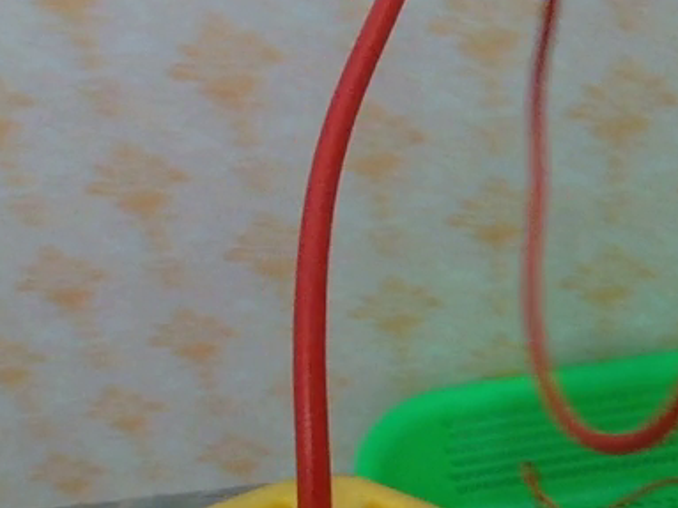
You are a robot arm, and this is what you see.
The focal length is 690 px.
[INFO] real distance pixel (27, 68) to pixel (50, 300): 16 cm.
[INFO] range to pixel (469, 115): 39 cm.
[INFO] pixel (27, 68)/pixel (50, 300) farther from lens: Pixel (50, 300).
